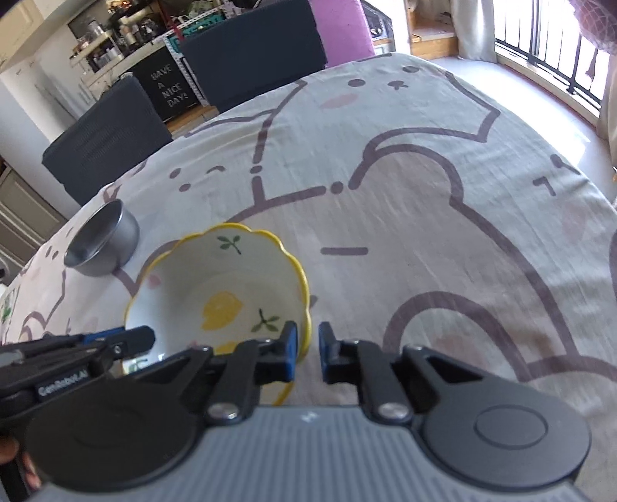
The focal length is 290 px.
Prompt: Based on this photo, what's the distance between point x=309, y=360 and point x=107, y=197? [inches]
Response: 16.2

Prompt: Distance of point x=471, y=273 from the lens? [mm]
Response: 182

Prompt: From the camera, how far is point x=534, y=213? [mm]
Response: 185

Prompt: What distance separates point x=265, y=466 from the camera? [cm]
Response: 4.1

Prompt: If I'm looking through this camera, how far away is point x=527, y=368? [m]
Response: 0.138

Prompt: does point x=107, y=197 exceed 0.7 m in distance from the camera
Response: No

